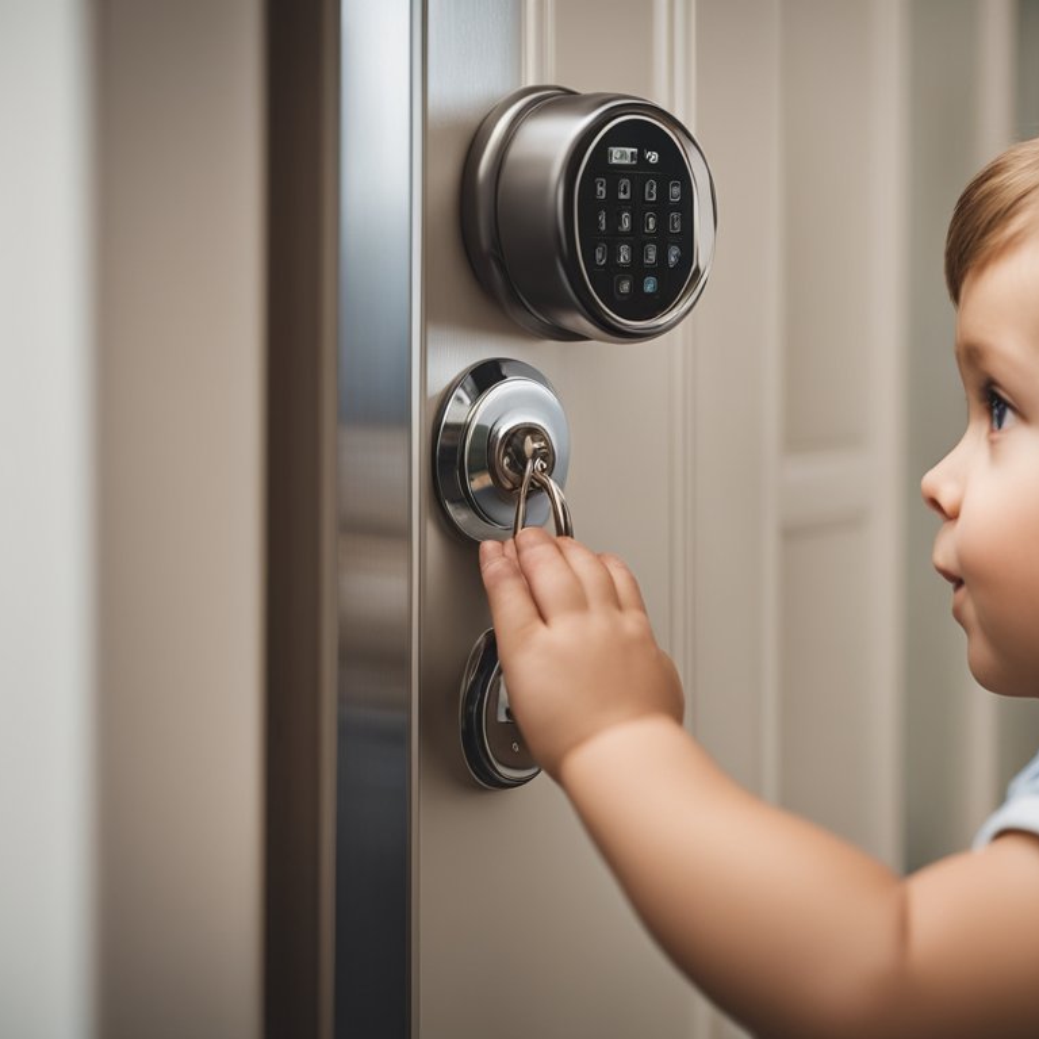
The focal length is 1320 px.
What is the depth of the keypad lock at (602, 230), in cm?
50.4
